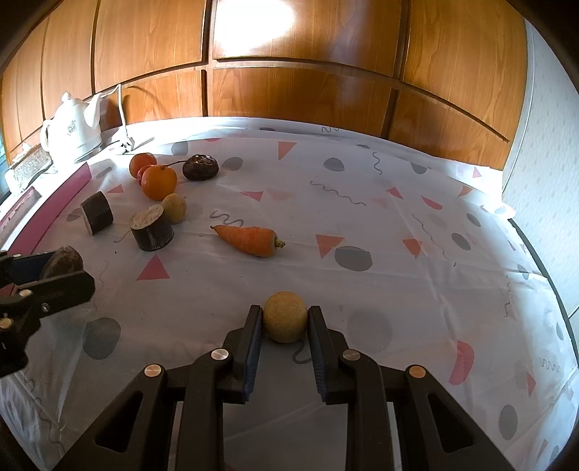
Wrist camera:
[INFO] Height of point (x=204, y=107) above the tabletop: 5.5 cm
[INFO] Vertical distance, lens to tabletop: 11.4 cm
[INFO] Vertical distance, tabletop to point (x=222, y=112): 4.4 cm
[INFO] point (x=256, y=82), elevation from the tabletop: 11.0 cm
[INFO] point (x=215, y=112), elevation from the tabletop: 4.4 cm
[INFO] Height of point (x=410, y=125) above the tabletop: 7.8 cm
